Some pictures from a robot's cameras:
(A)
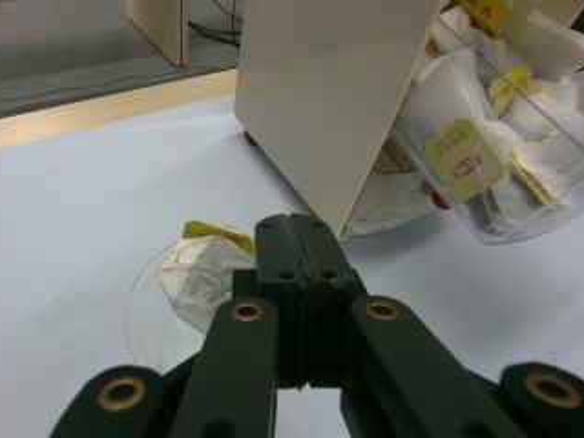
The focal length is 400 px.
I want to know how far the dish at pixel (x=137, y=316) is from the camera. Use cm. 23 cm
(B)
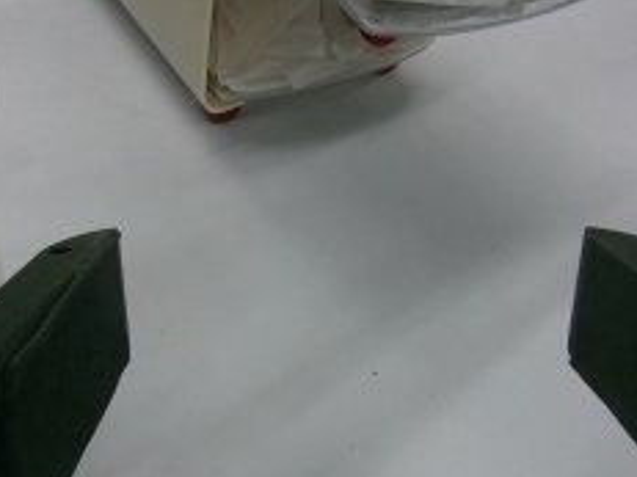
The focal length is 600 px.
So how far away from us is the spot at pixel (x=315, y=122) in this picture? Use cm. 27 cm
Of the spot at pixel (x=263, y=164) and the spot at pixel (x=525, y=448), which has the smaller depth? The spot at pixel (x=525, y=448)
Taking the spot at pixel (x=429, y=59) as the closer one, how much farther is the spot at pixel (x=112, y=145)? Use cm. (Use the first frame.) 10 cm
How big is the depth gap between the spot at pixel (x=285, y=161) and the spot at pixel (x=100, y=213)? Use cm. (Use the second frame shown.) 3 cm
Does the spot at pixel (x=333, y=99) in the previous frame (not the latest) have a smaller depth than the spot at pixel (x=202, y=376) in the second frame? Nope
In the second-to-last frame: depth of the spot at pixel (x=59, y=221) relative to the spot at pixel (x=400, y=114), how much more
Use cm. 6 cm
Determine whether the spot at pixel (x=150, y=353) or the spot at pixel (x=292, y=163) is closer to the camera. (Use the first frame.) The spot at pixel (x=150, y=353)
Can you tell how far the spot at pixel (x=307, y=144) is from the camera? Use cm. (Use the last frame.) 26 cm
